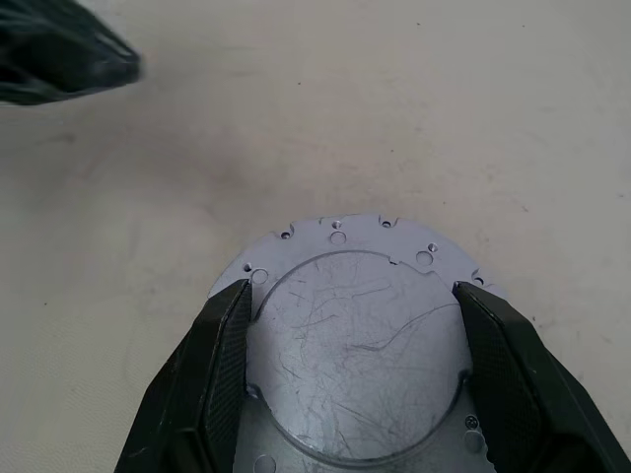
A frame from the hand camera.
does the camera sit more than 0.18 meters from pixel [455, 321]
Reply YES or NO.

NO.

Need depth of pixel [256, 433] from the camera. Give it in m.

0.086 meters.

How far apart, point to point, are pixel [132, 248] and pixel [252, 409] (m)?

0.089 meters.

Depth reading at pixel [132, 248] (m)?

0.149 meters.

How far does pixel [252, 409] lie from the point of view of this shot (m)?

0.089 meters.

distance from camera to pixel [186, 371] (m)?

0.069 meters.

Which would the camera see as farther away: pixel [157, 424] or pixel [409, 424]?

Pixel [409, 424].

